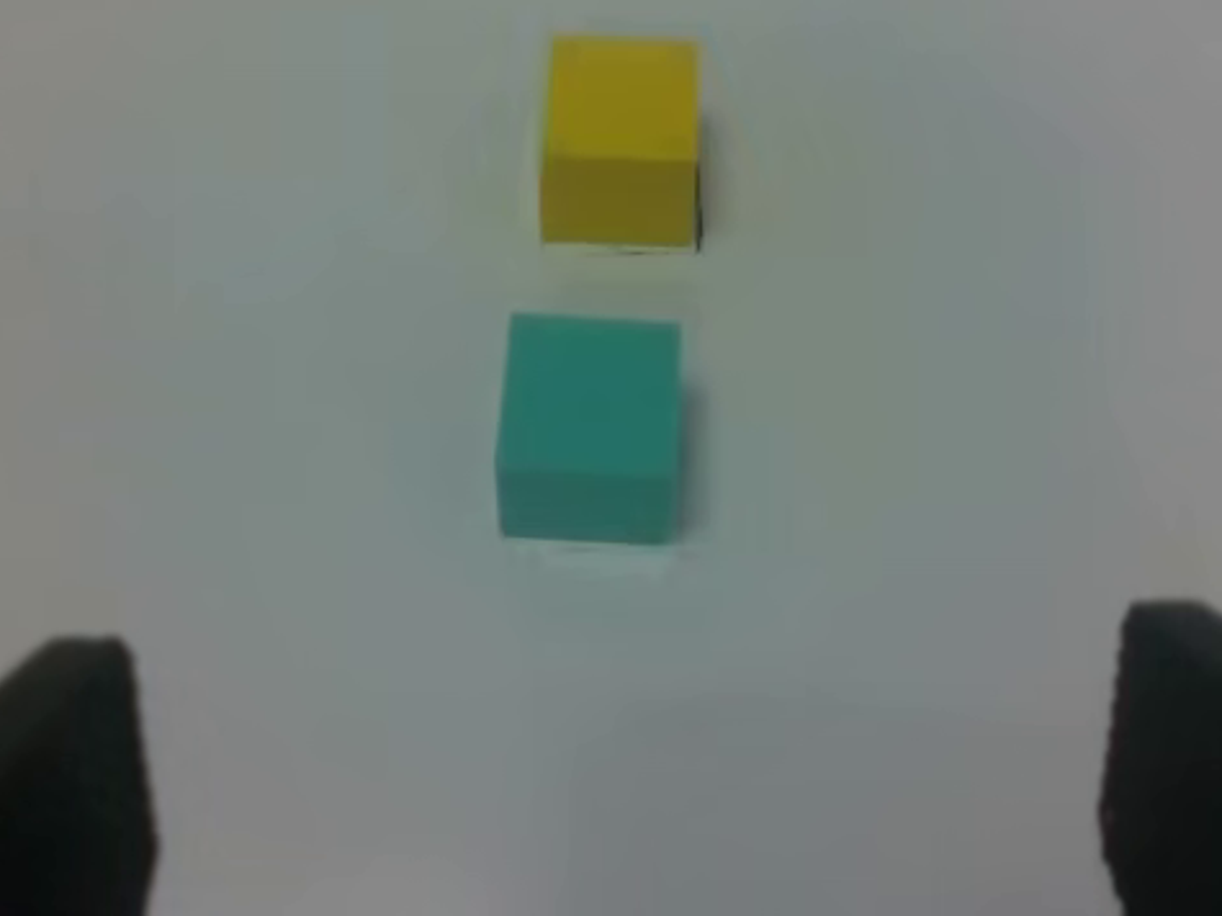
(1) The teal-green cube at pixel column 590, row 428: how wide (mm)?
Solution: 41
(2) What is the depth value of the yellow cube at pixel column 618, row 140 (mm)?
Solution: 399
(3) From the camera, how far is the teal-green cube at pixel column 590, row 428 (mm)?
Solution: 353
